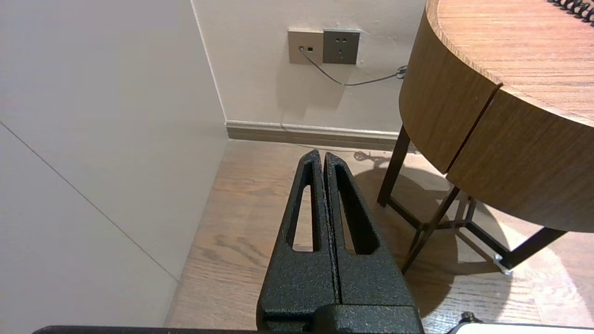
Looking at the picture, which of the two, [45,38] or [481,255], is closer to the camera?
[45,38]

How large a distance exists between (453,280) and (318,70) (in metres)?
0.639

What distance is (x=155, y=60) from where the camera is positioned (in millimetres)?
589

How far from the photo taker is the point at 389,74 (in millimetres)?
779

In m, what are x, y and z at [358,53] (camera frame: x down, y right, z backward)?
(-0.292, 0.152, -0.742)

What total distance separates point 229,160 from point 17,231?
2.124 feet

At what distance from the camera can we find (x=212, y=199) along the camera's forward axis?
0.910m

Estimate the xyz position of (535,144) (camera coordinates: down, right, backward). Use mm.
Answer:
(-28, 249, -311)

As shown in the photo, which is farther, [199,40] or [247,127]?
[247,127]

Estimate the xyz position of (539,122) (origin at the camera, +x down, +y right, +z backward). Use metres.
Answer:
(-0.049, 0.239, -0.294)

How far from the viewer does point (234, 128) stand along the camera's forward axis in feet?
3.283

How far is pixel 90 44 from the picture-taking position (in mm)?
435

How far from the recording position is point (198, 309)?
2.440 feet

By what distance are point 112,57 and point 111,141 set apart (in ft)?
0.442

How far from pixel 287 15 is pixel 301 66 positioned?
134mm

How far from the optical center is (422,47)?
39.2 centimetres

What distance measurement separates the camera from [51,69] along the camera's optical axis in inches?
15.05

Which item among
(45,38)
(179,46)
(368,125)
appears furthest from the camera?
(368,125)

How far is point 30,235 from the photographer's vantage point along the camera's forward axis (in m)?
0.379

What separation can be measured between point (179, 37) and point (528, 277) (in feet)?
3.326

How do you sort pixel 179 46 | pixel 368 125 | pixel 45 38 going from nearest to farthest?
pixel 45 38, pixel 179 46, pixel 368 125

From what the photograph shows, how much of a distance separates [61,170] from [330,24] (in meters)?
0.595

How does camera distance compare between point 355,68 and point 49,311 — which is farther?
point 355,68
